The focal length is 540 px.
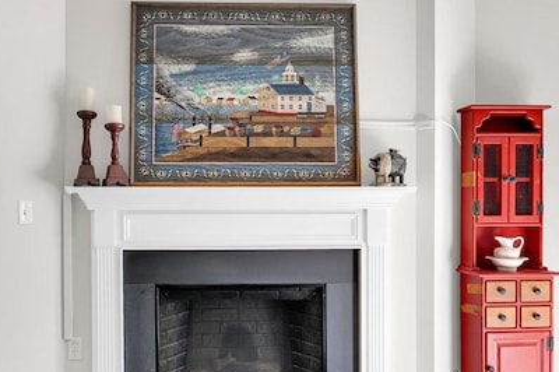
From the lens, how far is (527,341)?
2.90m

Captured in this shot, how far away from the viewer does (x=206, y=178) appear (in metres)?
2.76

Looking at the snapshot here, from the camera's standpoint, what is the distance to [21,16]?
8.36 ft

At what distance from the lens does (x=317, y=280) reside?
2846mm

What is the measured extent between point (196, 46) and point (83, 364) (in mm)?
1759

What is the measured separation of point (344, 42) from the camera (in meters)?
2.94

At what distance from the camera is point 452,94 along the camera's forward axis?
3.09 meters

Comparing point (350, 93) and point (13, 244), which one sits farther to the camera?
point (350, 93)

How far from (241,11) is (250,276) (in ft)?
4.57

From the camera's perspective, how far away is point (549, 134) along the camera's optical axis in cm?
316

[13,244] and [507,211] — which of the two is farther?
[507,211]

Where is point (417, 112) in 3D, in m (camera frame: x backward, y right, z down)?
(-2.99, 0.73, -0.39)

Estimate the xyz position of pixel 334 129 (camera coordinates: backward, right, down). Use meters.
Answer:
(-2.90, 0.29, -0.30)

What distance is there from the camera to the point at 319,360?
2.87 m

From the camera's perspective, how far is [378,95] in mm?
2976

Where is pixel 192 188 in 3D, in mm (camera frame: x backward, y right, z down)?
(-2648, -439, 11)

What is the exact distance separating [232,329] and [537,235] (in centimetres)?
174

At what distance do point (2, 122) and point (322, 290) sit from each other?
1822 millimetres

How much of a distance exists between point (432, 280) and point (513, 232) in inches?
24.0

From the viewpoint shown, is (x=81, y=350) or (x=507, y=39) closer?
(x=81, y=350)

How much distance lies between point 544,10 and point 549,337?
5.82 feet
